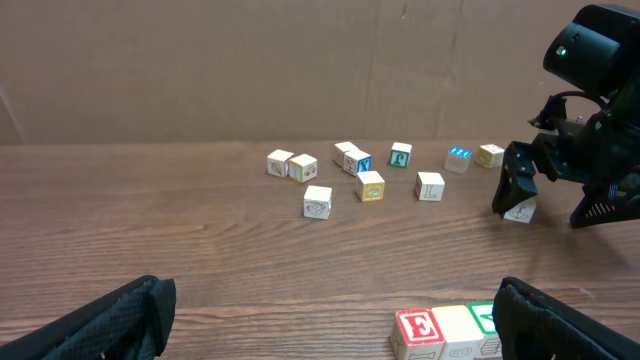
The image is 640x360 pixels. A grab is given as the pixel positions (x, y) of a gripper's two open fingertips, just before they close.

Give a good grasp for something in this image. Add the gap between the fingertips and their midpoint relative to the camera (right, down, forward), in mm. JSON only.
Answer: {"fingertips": [[298, 207], [338, 212]], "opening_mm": 52, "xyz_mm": [-3, 36, 411]}

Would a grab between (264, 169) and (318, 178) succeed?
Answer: Yes

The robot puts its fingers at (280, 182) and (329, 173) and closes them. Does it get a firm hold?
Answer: Yes

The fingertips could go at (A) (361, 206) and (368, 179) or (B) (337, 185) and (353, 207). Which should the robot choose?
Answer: A

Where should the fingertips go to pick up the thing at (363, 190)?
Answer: [[350, 193], [386, 190]]

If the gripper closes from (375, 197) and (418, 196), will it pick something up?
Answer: No

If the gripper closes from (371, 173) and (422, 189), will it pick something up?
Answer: No

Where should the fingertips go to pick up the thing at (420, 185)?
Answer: [[400, 184], [455, 203]]

